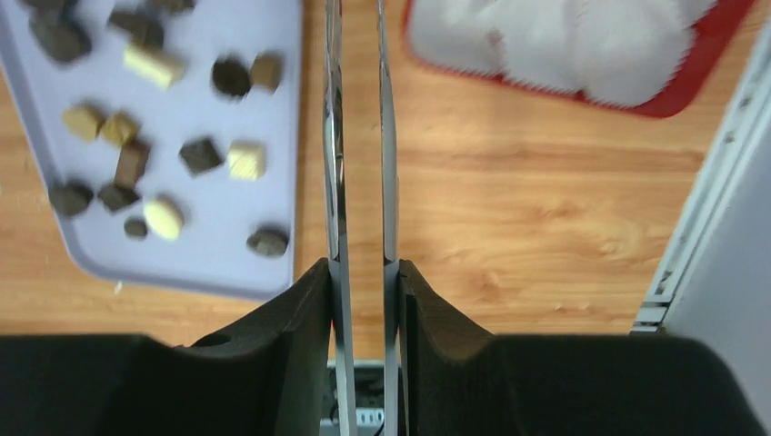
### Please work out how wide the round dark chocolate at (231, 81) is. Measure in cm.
about 2.5cm

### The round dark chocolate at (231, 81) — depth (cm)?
about 27.6cm

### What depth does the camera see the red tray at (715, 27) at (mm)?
about 230mm

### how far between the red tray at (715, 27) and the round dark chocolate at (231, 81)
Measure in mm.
about 308mm

